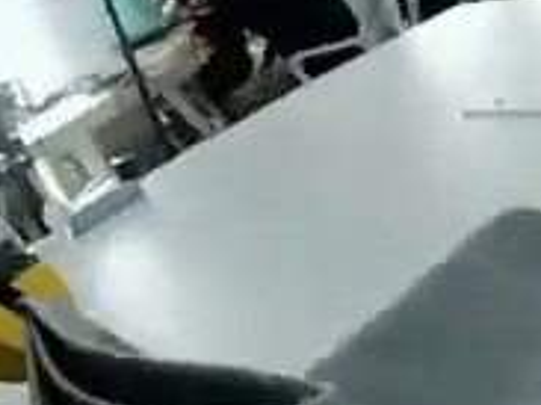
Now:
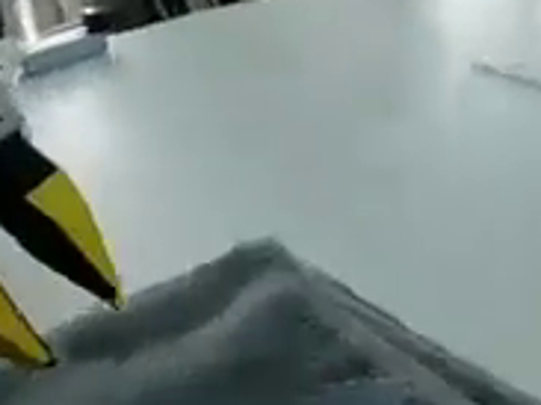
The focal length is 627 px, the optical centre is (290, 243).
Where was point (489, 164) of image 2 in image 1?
[492, 197]
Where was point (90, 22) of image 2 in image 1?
[119, 171]
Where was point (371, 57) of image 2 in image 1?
[373, 135]
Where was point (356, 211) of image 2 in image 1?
[389, 270]
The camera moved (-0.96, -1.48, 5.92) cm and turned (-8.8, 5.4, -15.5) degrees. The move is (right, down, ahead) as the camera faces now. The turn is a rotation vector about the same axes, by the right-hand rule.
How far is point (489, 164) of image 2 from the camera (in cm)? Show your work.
Same point in image 1: (492, 197)
Lens distortion: too large to triangulate
Estimated depth ≈ 39.9 cm
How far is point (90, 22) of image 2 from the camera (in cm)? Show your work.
Same point in image 1: (119, 171)
Lens distortion: too large to triangulate
Estimated depth ≈ 72.6 cm
